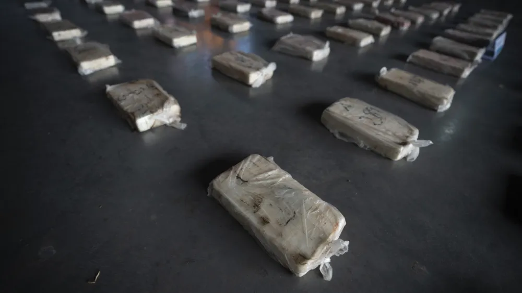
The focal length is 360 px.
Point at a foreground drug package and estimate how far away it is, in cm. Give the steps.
Pixel: (281, 215)
Endpoints: (226, 171), (337, 255)
Size in pixels = √((337 − 226)² + (255 − 171)²) = 139 px
Physical size ≈ 18.0 cm
Depth = focal length × physical size ÷ size in pixels = 360 × 18.0 ÷ 139 = 46.6 cm
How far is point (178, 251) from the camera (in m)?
0.459
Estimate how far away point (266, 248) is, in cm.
46.0
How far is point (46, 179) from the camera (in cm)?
54.1
